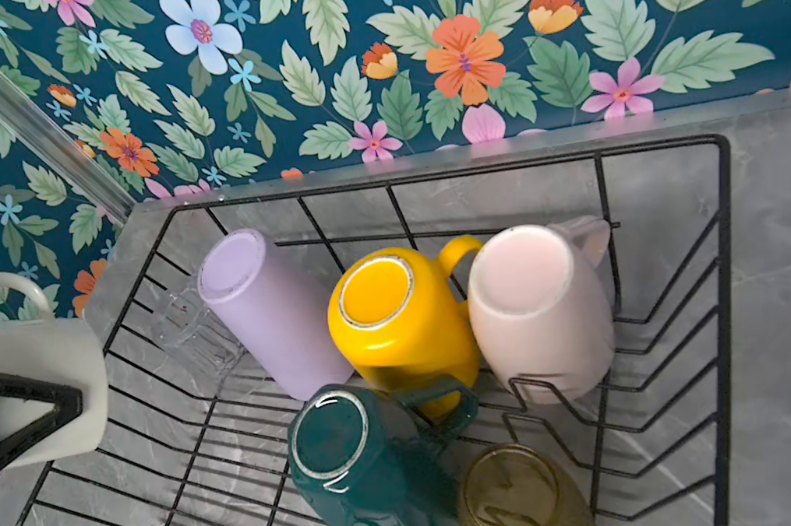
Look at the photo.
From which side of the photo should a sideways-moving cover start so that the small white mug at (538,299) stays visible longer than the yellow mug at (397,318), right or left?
left
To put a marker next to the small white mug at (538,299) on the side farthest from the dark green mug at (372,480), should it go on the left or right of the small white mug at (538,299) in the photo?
right
